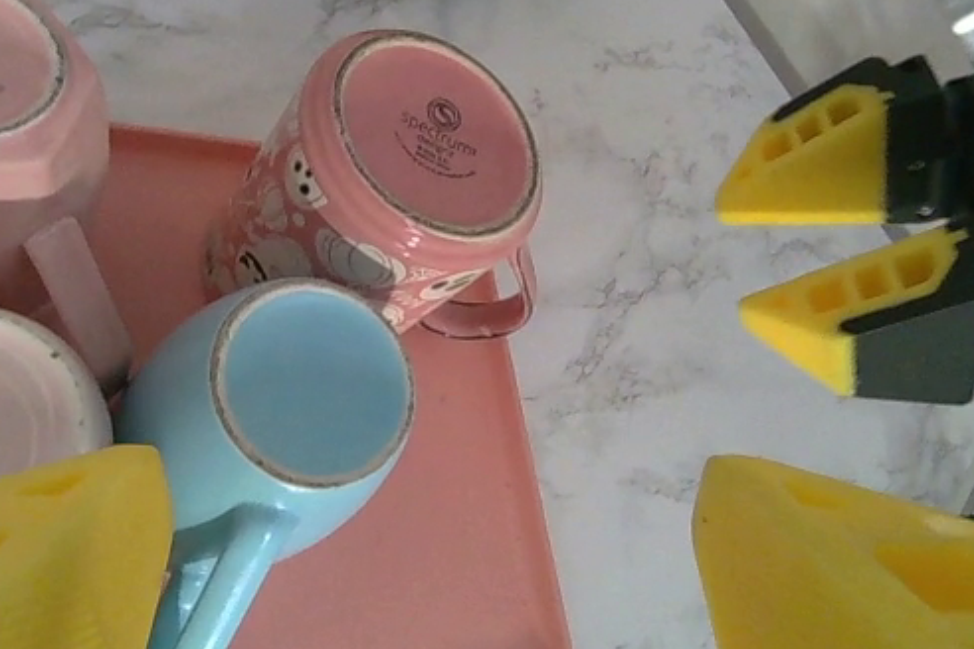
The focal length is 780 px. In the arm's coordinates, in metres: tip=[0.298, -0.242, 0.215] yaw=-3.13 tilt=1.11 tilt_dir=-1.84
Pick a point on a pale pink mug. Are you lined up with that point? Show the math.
Pale pink mug: pixel (392, 185)
Where the gripper would land if it went straight down: (129, 608)
Gap right in the image: about 0.032 m
Gap up in the image: about 0.107 m
Image right, in the arm's axes = (cos(yaw), sin(yaw)) = (cos(-3.13), sin(-3.13)) = (-1.000, -0.012)
Image up, in the arm's axes = (-sin(yaw), cos(yaw)) = (0.012, -1.000)
Move = gap right * image right + gap up * image up = 0.032 * (-1.000, -0.012) + 0.107 * (0.012, -1.000) = (-0.031, -0.107) m
Goal = tip + move = (0.298, -0.242) + (-0.031, -0.107) = (0.267, -0.349) m
Length of the move = sqrt((-0.031)^2 + (-0.107)^2) = 0.111 m
Lined up (within 0.02 m)? 0.111 >= 0.02, so no
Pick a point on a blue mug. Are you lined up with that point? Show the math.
Blue mug: pixel (274, 402)
Where the gripper would land if it went straight down: (129, 608)
Gap right in the image: about 0.009 m
Gap up in the image: about 0.042 m
Image right, in the arm's axes = (cos(yaw), sin(yaw)) = (cos(-3.13), sin(-3.13)) = (-1.000, -0.012)
Image up, in the arm's axes = (-sin(yaw), cos(yaw)) = (0.012, -1.000)
Move = gap right * image right + gap up * image up = 0.009 * (-1.000, -0.012) + 0.042 * (0.012, -1.000) = (-0.008, -0.042) m
Goal = tip + move = (0.298, -0.242) + (-0.008, -0.042) = (0.290, -0.284) m
Length of the move = sqrt((-0.008)^2 + (-0.042)^2) = 0.043 m
Lined up (within 0.02 m)? 0.043 >= 0.02, so no
